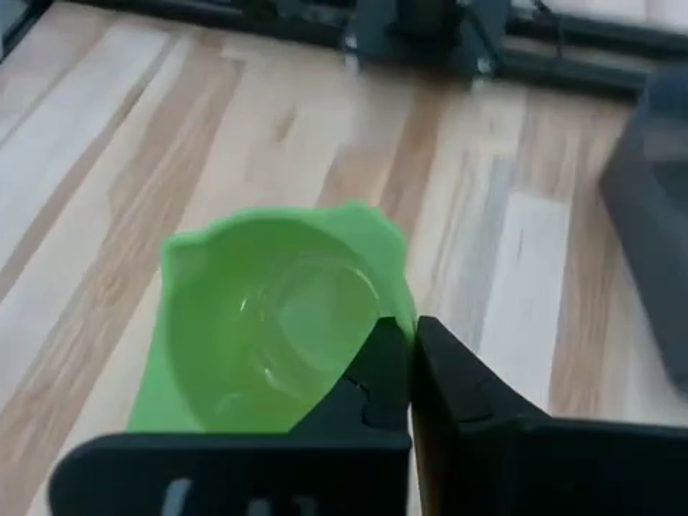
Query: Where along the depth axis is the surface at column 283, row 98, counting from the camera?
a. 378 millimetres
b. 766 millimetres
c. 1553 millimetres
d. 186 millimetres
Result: a
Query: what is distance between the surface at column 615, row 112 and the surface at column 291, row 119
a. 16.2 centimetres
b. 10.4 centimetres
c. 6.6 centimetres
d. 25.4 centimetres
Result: d
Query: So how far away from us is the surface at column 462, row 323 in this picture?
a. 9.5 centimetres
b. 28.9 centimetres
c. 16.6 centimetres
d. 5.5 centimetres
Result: b
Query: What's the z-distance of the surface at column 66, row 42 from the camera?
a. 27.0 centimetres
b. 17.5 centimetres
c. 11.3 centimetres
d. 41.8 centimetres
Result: d
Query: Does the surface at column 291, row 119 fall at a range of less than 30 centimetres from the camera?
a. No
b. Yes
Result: a
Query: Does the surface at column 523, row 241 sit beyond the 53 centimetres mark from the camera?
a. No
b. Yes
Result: a
